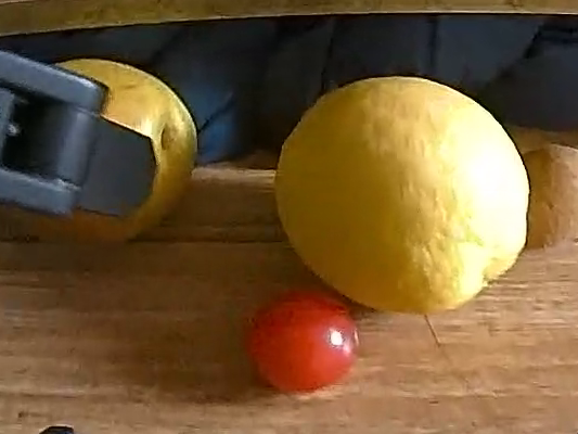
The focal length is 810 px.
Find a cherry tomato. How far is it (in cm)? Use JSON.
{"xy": [302, 339], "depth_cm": 18.1}
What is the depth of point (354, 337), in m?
0.185
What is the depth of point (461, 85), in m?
0.218
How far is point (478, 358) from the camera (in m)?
0.194
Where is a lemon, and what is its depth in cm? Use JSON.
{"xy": [400, 192], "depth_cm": 17.0}
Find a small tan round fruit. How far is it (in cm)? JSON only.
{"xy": [564, 199], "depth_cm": 19.8}
